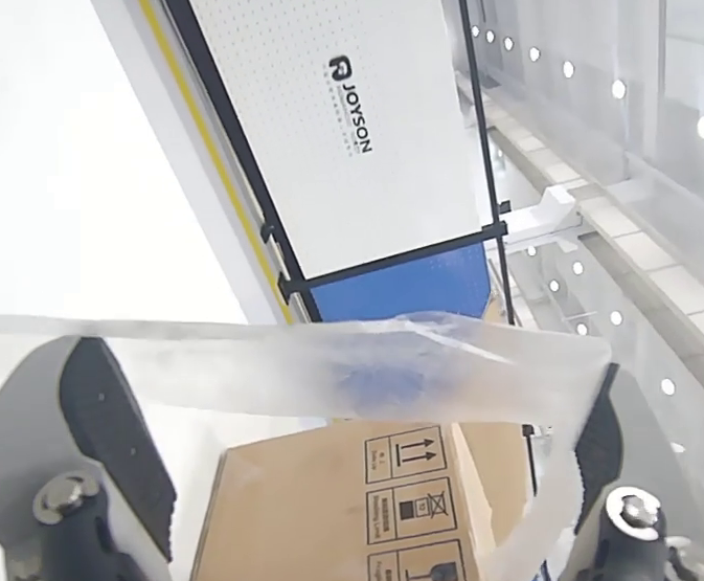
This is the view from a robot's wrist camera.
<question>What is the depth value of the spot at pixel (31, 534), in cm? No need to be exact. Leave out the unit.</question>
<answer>7</answer>
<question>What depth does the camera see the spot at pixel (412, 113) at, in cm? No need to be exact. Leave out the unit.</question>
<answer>220</answer>
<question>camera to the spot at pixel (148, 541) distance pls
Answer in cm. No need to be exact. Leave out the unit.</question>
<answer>8</answer>
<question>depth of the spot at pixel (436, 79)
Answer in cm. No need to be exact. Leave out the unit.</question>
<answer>213</answer>
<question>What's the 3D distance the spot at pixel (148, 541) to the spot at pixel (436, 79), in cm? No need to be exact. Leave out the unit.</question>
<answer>227</answer>
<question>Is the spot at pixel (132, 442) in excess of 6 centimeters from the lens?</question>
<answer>yes</answer>
